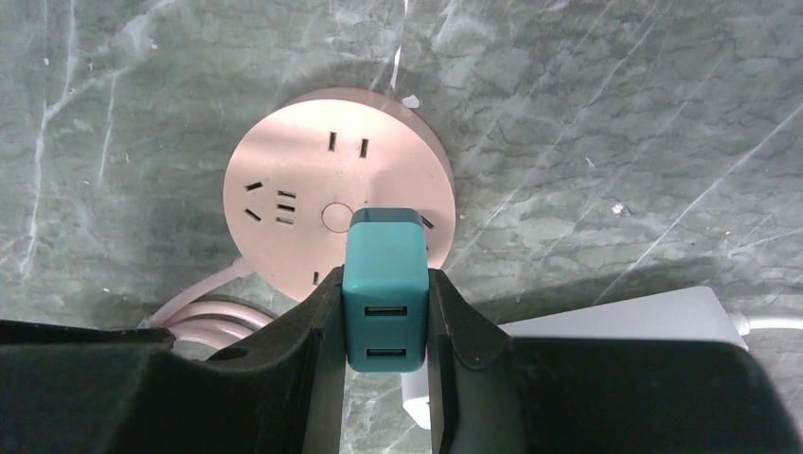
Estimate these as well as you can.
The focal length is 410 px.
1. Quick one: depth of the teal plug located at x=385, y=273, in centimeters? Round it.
12 cm
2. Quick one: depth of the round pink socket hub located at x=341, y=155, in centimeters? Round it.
16 cm
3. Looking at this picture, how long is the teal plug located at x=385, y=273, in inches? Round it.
2 in
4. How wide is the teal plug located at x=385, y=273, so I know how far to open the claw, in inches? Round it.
1 in
